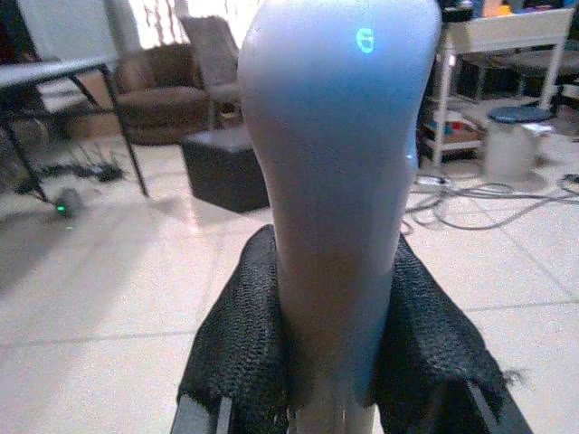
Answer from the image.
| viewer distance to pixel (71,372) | 35.0 in |
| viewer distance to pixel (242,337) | 2.3 in |
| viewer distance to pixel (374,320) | 2.4 in |
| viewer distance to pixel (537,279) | 40.6 in |
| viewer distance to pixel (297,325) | 2.4 in |
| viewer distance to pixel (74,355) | 36.5 in |
